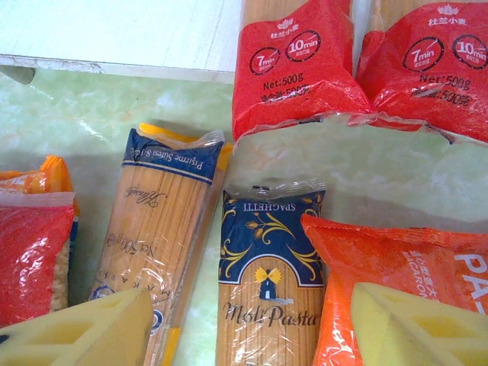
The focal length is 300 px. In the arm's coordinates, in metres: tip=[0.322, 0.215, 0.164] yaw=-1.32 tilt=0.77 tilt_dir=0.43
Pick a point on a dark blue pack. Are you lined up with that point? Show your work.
Dark blue pack: pixel (267, 290)
Where the gripper would land if lowered vertically: (281, 289)
Offset right in the picture ~ -0.010 m
Offset up in the picture ~ 0.000 m
Picture right, in the arm's axes = (cos(yaw), sin(yaw)) = (cos(-1.32), sin(-1.32)) = (0.248, -0.969)
Picture up, in the arm's axes = (-sin(yaw), cos(yaw)) = (0.969, 0.248)
Move = offset right * picture right + offset up * picture up = -0.010 * (0.248, -0.969) + 0.000 * (0.969, 0.248) = (-0.002, 0.010) m
Target = tip + move = (0.322, 0.215) + (-0.002, 0.010) = (0.320, 0.225) m
Length of the move = sqrt((-0.002)**2 + 0.010**2) = 0.010 m
Lined up (within 0.02 m)? 0.010 < 0.02, so yes
